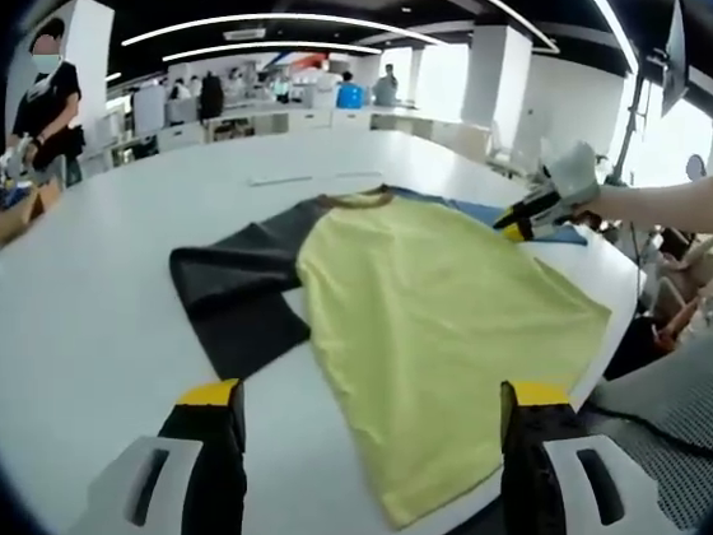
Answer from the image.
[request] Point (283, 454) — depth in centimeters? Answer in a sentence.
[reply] That's 14.4 cm.
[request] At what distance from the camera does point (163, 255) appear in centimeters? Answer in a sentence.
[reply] Its depth is about 30.6 cm.
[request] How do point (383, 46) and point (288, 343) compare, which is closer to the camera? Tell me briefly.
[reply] Looks like point (288, 343).
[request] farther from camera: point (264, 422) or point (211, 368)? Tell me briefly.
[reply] Looks like point (211, 368).
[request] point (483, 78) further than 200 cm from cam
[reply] Yes
